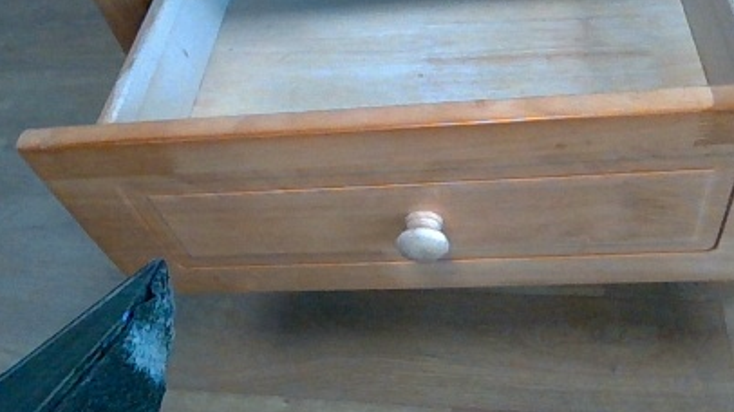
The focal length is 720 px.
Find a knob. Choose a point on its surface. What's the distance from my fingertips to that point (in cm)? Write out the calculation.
Where the fingertips would meet: at (452, 278), depth: about 10.0 cm
Knob: at (423, 243), depth: about 33.8 cm
Ahead = object depth - fingertip depth = 33.8 - 10.0 = 23.8 cm
Right of the fingertips: about 0.5 cm
Down from the fingertips: about 3.7 cm
Distance = sqrt(ahead^2 + right^2 + down^2) = sqrt(23.8^2 + 0.5^2 + 3.7^2) = 24.1 cm
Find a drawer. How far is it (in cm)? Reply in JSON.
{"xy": [449, 163], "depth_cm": 31.8}
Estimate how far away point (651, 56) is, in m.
0.45
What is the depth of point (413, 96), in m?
0.46
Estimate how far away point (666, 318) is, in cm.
63.9
